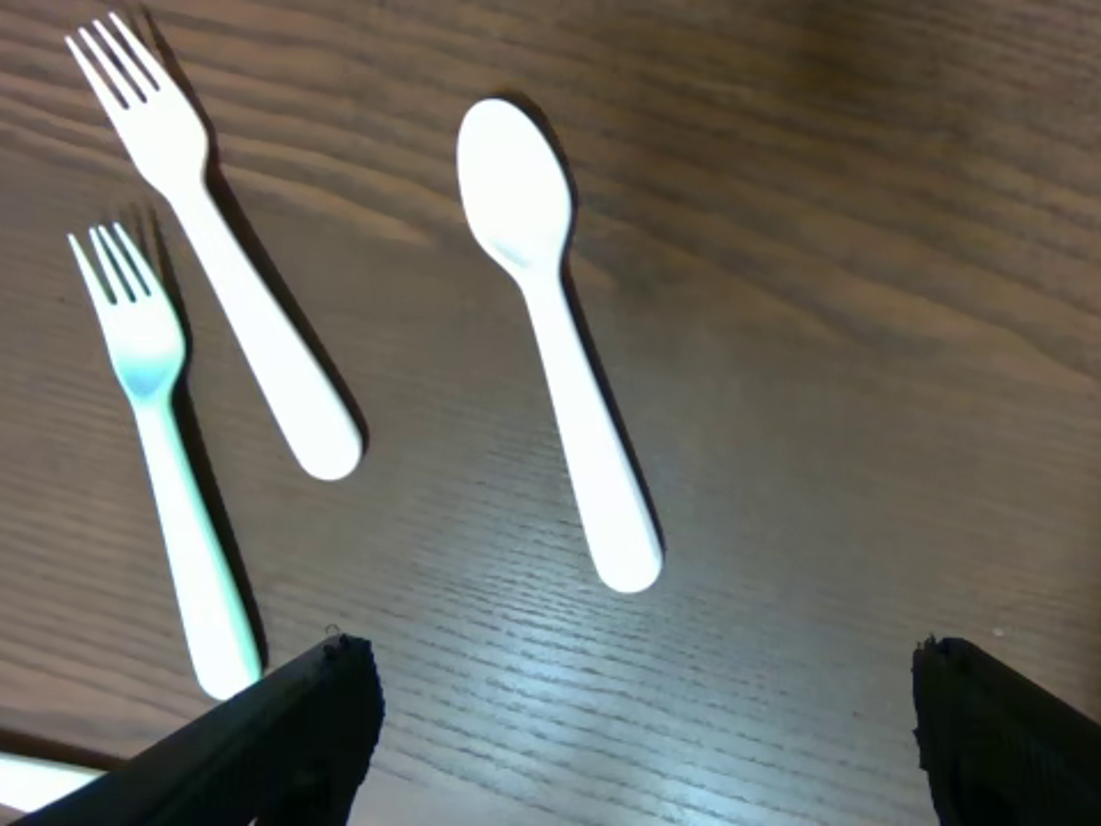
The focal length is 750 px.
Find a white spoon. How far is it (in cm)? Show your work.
Location: (553, 345)
Endpoints: (486, 97), (648, 585)
Span in the image = √((648 − 486)² + (585 − 97)²) = 514 px
True span ≈ 16.3 cm
Distance = focal length × true span / span in the image = 750 × 16.3 / 514 = 23.8 cm
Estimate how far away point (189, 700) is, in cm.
25.8
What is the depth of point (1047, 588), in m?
0.244
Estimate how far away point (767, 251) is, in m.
0.239
